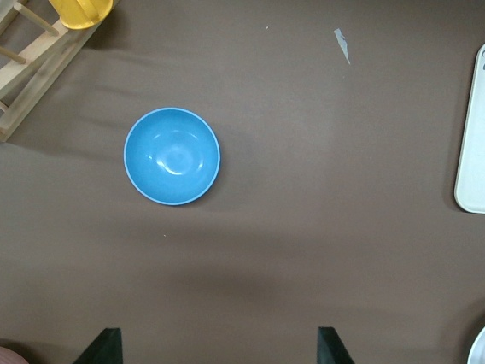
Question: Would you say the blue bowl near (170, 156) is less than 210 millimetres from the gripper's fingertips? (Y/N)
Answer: N

